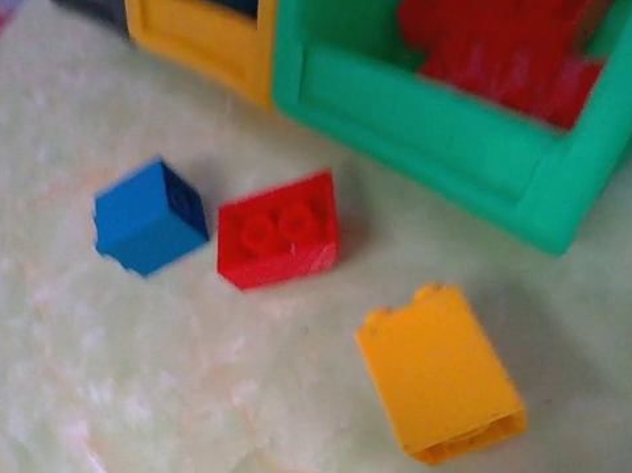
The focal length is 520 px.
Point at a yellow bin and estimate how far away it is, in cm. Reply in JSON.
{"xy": [174, 24], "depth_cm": 24.0}
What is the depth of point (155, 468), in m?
0.205
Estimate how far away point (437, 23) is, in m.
0.186
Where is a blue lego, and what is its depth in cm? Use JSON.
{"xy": [148, 218], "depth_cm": 21.3}
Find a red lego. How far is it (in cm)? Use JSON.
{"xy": [277, 235], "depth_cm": 19.2}
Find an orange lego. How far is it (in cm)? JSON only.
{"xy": [450, 399], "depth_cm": 13.1}
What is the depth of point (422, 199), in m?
0.191
